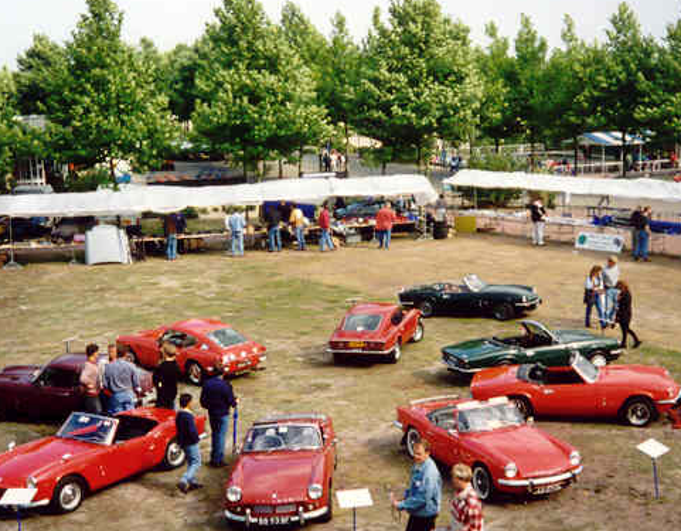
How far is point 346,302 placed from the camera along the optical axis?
2484 centimetres

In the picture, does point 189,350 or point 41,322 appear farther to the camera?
point 41,322

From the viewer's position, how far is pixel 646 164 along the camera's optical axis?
6617 centimetres

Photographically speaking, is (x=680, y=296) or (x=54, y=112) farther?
(x=54, y=112)

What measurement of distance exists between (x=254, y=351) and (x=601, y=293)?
9.58 m

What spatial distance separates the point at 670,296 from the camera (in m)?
24.4

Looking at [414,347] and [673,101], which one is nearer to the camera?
[414,347]

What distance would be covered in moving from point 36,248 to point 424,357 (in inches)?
878

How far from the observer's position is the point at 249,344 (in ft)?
58.5

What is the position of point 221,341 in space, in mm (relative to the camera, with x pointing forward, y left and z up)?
(17568, 2723, -1752)

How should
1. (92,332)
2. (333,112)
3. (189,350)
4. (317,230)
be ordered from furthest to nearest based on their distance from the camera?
(333,112), (317,230), (92,332), (189,350)

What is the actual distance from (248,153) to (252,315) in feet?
75.8

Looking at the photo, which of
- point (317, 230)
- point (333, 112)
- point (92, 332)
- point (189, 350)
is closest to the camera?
point (189, 350)

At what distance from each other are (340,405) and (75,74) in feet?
108

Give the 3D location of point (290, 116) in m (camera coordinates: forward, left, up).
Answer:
(44.34, 2.85, 8.54)

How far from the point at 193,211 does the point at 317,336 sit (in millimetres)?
31821

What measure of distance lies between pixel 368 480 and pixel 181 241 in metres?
27.5

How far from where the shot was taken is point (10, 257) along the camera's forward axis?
36.3 m

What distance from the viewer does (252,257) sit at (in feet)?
115

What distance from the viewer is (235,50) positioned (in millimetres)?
45709

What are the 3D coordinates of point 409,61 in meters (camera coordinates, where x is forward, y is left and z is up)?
(45.77, -4.12, 12.09)

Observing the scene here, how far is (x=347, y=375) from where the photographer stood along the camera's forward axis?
1771cm

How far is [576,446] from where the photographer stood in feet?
43.3
